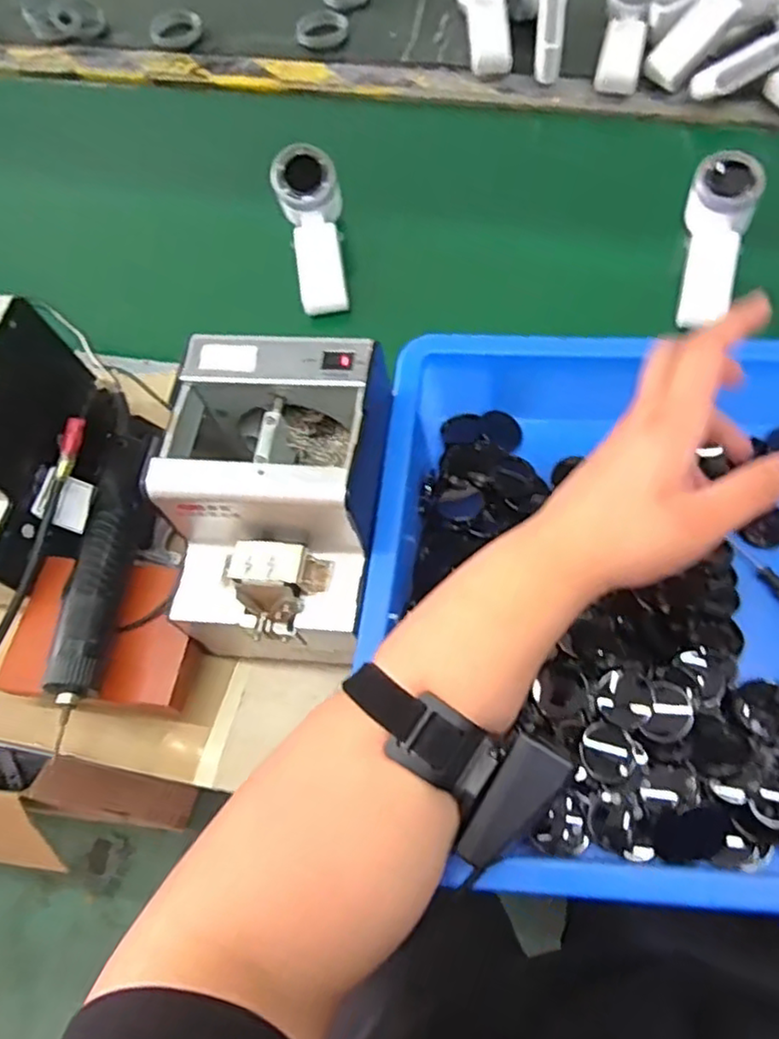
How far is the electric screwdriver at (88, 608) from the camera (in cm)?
47.3
